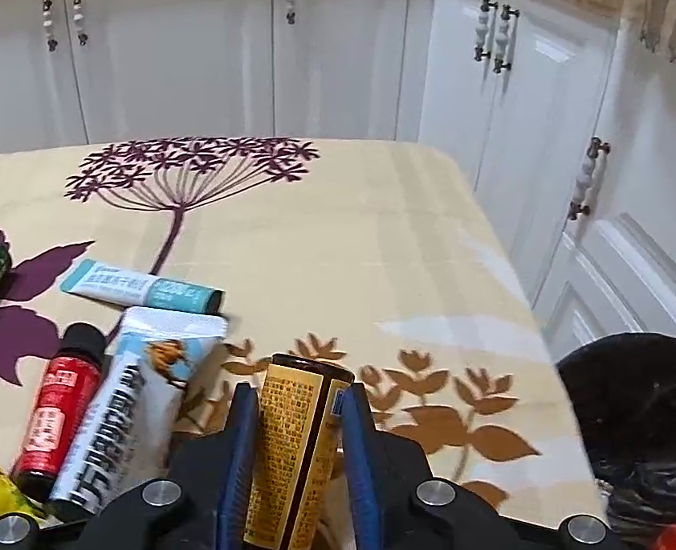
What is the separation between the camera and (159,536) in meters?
0.068

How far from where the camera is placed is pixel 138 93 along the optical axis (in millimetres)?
962

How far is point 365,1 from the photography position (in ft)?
3.069

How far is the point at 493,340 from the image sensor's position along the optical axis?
20.3 centimetres

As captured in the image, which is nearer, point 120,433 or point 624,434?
point 120,433

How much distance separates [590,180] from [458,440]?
51.3 centimetres

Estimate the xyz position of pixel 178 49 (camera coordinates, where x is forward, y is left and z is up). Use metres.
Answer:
(0.922, 0.327, 0.473)

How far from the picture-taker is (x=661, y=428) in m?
0.326

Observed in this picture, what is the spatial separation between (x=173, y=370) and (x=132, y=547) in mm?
100

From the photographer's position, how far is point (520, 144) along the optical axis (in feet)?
2.412

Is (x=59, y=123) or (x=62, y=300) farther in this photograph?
(x=59, y=123)

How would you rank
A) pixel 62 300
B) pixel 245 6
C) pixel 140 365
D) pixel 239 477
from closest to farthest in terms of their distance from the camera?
pixel 239 477, pixel 140 365, pixel 62 300, pixel 245 6

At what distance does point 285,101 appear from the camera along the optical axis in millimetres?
1055

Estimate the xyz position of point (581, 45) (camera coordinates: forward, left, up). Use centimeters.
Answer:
(54.6, -32.6, 29.9)

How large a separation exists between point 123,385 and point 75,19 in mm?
994

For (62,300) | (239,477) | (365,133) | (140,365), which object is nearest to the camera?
(239,477)

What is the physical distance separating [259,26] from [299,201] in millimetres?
815

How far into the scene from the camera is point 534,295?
74.8 cm

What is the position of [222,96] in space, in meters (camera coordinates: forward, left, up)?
(1.017, 0.248, 0.391)

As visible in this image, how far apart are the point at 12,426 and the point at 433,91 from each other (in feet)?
3.487

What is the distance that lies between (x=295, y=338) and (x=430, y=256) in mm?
86

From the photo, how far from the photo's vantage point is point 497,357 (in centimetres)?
19.6

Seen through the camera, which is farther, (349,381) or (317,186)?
(317,186)
